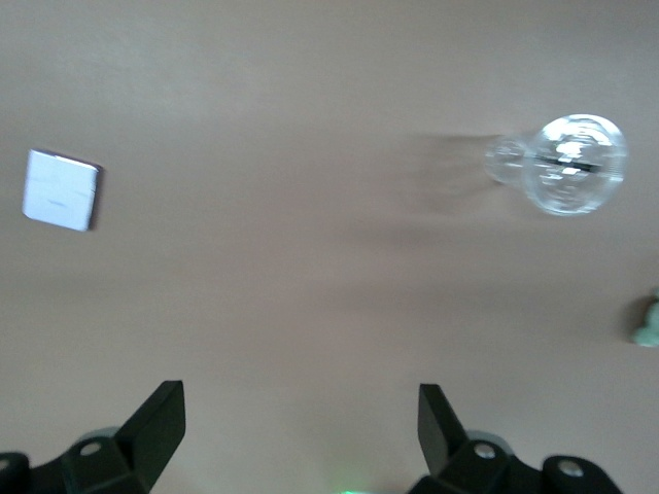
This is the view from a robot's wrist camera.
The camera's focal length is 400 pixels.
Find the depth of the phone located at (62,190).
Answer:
The camera is 49.9 centimetres from the phone located at (62,190).
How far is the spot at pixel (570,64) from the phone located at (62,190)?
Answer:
About 66.0 centimetres, straight-line.
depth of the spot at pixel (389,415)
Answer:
61.9 centimetres from the camera.
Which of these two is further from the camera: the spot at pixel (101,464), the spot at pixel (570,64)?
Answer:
It would be the spot at pixel (570,64).
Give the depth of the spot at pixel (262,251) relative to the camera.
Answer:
Approximately 53.9 centimetres.
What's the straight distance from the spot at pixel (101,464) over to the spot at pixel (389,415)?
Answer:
Around 57.6 centimetres, point to point.
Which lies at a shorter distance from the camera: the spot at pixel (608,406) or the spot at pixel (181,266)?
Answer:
The spot at pixel (181,266) is nearer the lens.
